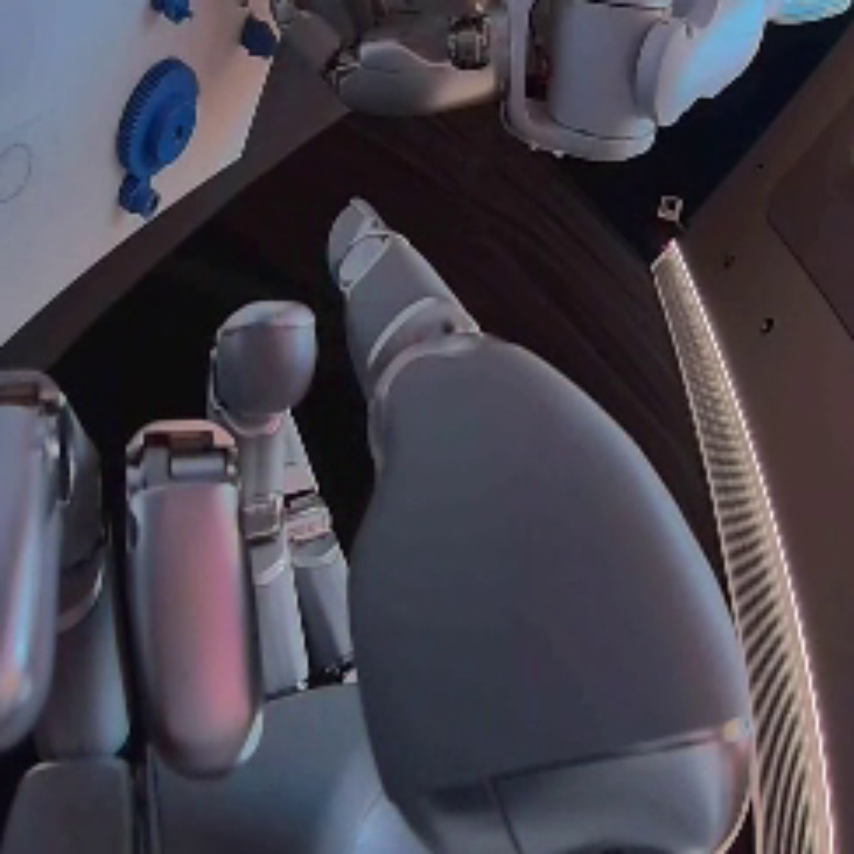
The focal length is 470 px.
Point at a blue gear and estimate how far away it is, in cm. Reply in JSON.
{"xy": [155, 124], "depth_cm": 22.7}
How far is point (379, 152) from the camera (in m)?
1.425
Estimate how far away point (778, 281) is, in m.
1.641
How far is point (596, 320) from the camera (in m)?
1.709
